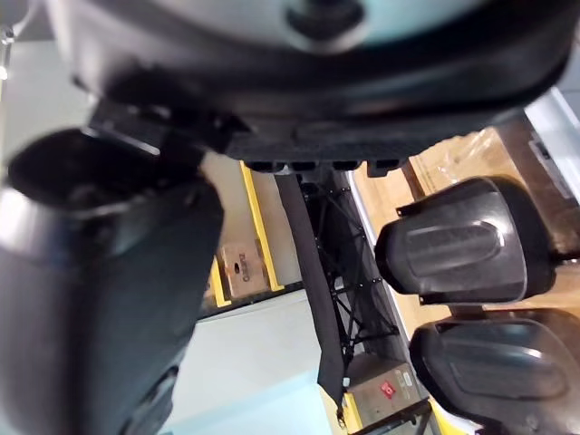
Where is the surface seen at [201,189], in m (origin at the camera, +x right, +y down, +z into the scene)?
(-0.022, -0.008, 0.062)

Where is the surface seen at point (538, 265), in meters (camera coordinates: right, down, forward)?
(0.231, 0.039, 0.261)

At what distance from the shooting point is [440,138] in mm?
65

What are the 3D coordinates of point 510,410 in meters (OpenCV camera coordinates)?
(0.246, 0.214, 0.314)

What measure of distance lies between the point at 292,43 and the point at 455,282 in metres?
0.372

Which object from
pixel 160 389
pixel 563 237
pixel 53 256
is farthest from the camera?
pixel 563 237

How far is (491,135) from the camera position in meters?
0.283

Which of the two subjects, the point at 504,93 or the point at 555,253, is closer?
the point at 504,93

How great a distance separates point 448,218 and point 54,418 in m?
0.368

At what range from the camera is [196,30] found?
0.044 meters

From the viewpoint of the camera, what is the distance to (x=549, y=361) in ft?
0.859

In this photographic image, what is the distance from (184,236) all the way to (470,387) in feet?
1.463

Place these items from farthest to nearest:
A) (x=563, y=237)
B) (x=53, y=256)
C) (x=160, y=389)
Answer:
(x=563, y=237)
(x=160, y=389)
(x=53, y=256)

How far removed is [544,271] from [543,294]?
1.02 inches

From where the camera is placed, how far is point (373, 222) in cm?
57.4

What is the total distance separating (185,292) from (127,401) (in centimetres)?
2.9

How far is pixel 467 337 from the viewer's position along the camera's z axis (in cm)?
35.5

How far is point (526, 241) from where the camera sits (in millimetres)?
261

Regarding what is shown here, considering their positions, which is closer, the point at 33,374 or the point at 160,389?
the point at 33,374

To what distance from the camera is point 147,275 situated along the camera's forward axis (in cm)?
5.8

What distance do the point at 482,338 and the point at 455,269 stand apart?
3.37 inches

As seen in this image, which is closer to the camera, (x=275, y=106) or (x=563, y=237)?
(x=275, y=106)

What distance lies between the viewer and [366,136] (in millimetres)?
64
